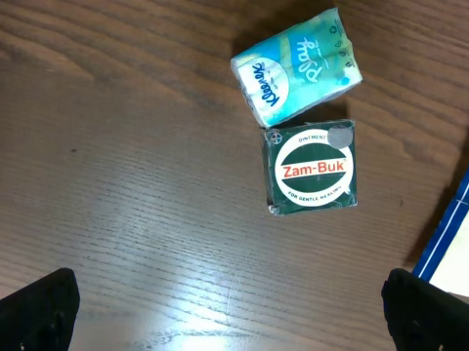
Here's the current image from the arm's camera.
Prompt: Does the teal tissue pack at pixel [298, 66] have to shift right to be in line with the gripper, which stays put? Write 1 for yes and 0 for no.
Response: 0

Prompt: Vertically in the image, from the teal tissue pack at pixel [298, 66] to the green Zam-Buk box at pixel [314, 168]: up or down?
Response: Down.

Prompt: Assuming the gripper stays put, which way should the green Zam-Buk box at pixel [314, 168] be moved to align with it? Answer left or right.
Response: Left.

